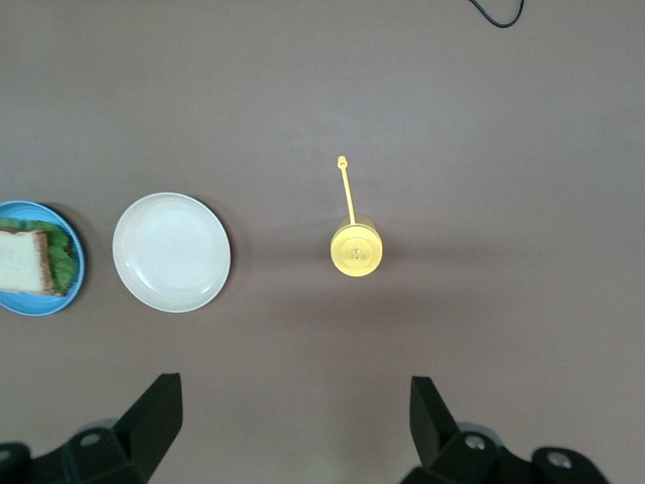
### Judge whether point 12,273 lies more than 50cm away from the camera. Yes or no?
yes

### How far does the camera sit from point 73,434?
About 73.1cm from the camera.

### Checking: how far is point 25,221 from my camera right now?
Close to 65.6cm.

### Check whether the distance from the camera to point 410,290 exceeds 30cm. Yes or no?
yes

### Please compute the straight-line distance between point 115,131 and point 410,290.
The distance is about 54.7cm.

